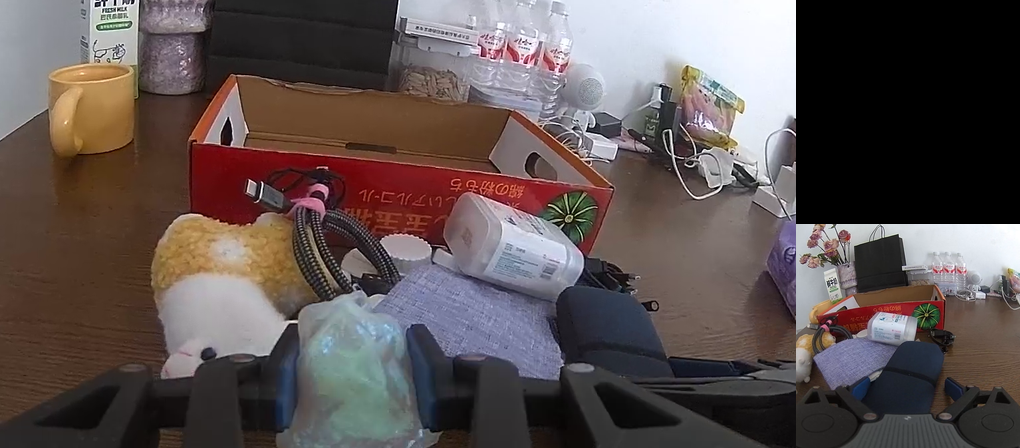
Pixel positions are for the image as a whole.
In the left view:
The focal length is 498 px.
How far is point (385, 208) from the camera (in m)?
0.347
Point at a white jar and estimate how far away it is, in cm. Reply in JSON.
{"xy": [514, 247], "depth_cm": 29.8}
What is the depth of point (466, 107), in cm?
55.1
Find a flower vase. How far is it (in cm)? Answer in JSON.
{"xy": [176, 10], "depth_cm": 60.7}
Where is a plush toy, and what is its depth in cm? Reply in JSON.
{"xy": [222, 282], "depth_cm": 21.9}
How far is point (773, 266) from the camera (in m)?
0.421
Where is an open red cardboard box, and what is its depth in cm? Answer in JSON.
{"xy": [402, 177], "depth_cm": 33.6}
